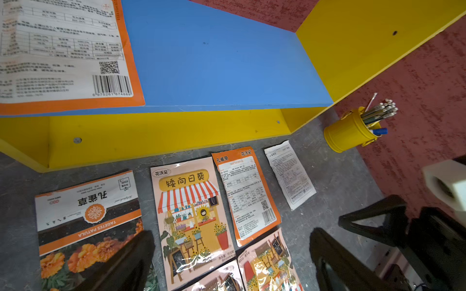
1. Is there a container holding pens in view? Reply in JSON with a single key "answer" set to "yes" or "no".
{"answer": "yes"}
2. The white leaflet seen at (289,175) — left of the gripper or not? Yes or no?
No
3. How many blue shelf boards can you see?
There is one blue shelf board.
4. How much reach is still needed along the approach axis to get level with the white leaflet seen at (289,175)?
0.269 meters
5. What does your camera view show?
It shows a yellow and blue shelf unit over a grey surface with several printed seed-style packets, a white slip of paper and a yellow pot of pens, with dark gripper parts at the edges.
